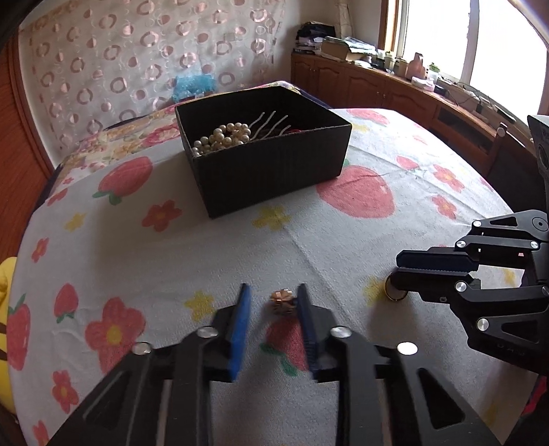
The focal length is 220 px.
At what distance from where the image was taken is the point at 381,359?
0.199ft

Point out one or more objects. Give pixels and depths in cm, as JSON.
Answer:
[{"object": "flower-shaped charm", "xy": [282, 301], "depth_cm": 12.1}]

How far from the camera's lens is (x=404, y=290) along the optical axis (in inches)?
4.77

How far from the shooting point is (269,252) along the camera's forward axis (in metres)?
0.149

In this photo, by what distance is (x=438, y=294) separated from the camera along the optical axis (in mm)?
97

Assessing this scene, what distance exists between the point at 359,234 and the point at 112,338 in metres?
0.193

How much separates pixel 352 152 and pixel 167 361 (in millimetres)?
257

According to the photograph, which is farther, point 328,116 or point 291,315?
point 328,116

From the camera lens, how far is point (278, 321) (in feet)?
0.387

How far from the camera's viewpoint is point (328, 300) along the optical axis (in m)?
0.126

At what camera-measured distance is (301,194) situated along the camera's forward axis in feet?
0.615

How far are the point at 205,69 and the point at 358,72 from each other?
127.6cm

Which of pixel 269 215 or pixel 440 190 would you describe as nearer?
pixel 269 215

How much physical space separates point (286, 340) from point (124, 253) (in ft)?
0.450

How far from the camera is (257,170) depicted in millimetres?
154

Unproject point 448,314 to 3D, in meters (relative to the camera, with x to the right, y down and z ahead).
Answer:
(0.128, 0.064, 0.114)

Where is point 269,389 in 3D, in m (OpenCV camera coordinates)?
(-0.003, 0.087, 0.092)
